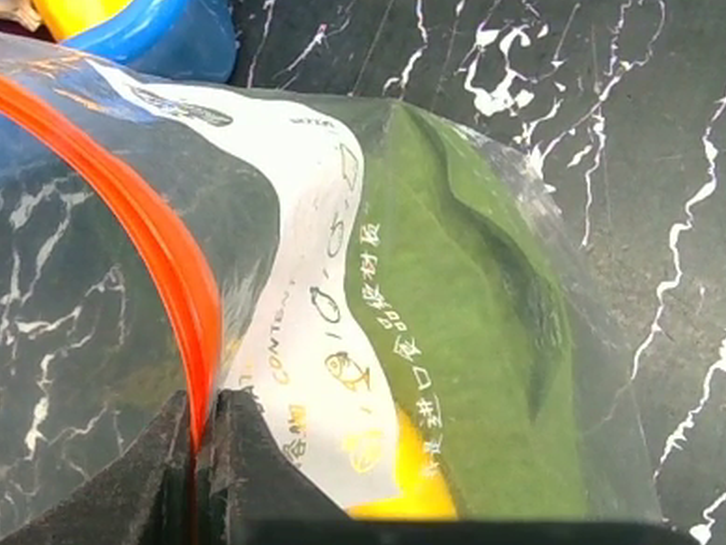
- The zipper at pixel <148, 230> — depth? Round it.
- About 13 cm
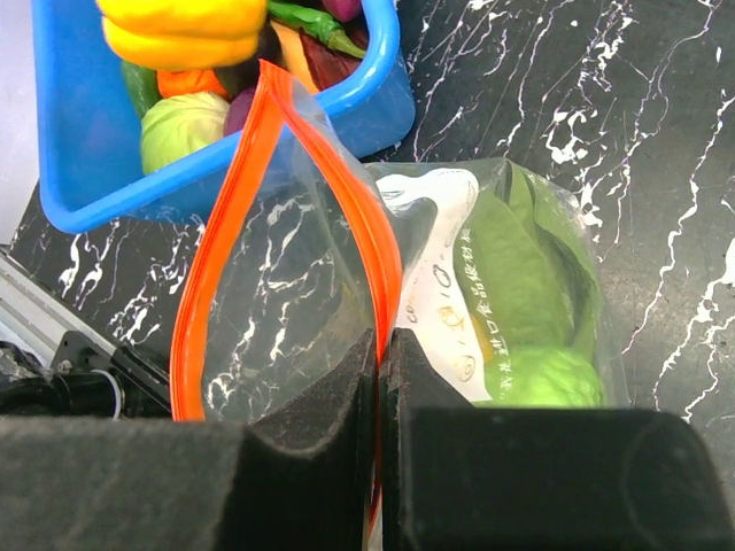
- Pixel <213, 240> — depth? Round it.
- About 20 cm
